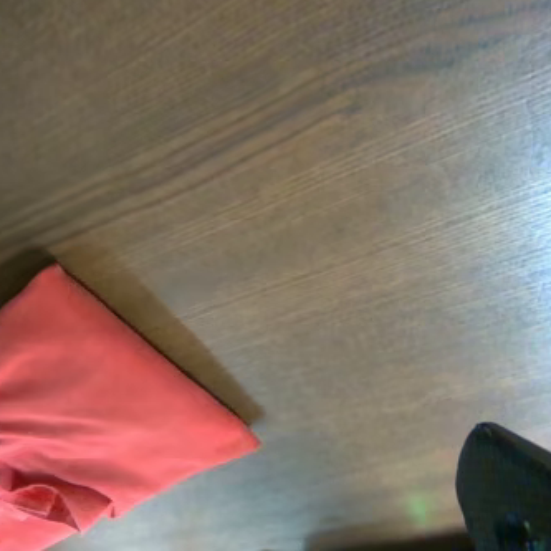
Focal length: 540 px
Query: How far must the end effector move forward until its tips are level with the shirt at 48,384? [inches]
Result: About 7.8 inches.
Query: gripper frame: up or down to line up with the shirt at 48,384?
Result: Down.
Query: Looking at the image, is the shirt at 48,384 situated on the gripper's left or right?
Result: Left.
